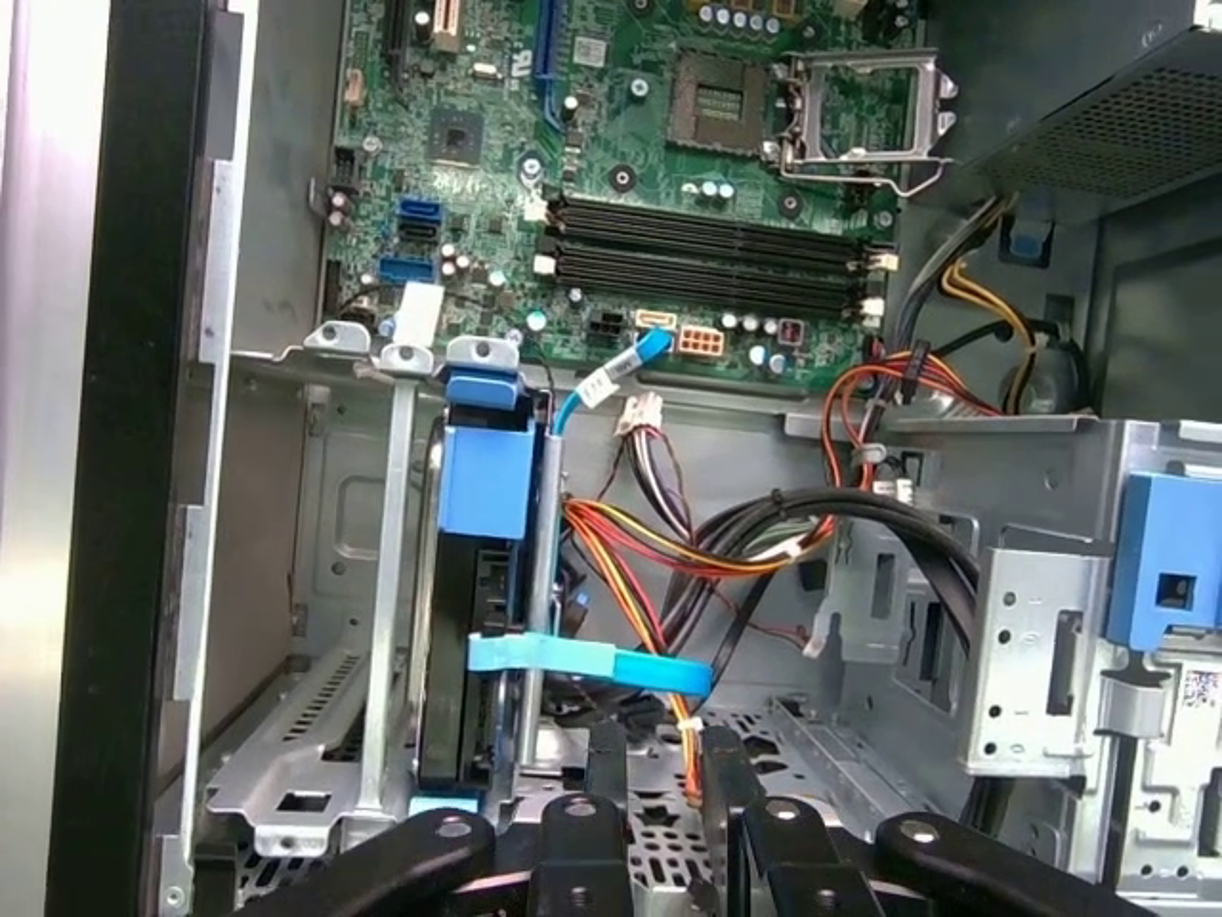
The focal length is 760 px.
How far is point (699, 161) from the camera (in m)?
0.328
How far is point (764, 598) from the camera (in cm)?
35.7
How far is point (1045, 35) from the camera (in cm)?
25.9
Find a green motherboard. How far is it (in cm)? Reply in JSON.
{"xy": [499, 123], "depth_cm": 31.7}
